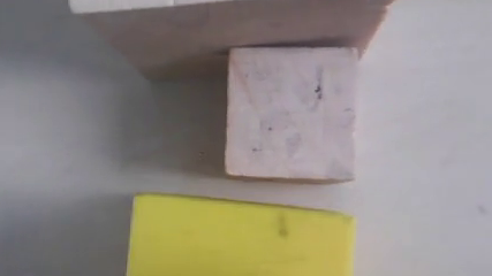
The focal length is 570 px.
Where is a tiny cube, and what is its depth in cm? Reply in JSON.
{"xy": [289, 96], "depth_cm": 17.2}
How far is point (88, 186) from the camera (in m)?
0.224
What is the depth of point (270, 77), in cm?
17.3
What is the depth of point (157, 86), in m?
0.221
